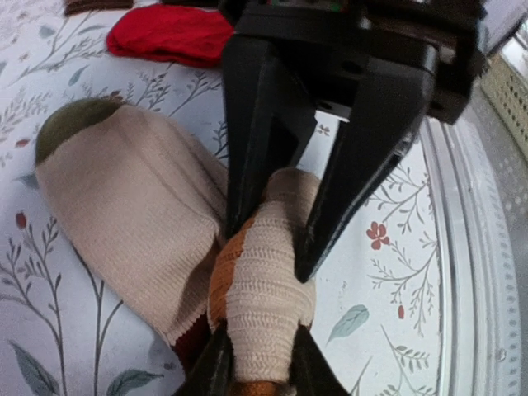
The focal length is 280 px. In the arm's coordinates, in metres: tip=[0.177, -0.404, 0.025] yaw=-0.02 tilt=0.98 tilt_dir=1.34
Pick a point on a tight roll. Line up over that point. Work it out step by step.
Tight roll: at (262, 285)
Spot straight below the gripper: (262, 336)
Offset right in the picture ~ -0.005 m
Offset up in the picture ~ 0.016 m
Picture right, in the arm's axes = (cos(yaw), sin(yaw)) = (cos(-0.02), sin(-0.02)) = (1.000, -0.020)
Picture up, in the arm's axes = (-sin(yaw), cos(yaw)) = (0.020, 1.000)
Move = offset right * picture right + offset up * picture up = -0.005 * (1.000, -0.020) + 0.016 * (0.020, 1.000) = (-0.005, 0.016) m
New position = tip + move = (0.177, -0.404) + (-0.005, 0.016) = (0.172, -0.388) m
Distance to move = sqrt((-0.005)**2 + 0.016**2) = 0.017 m
Lined up before the move (within 0.02 m)? 0.017 < 0.02, so yes
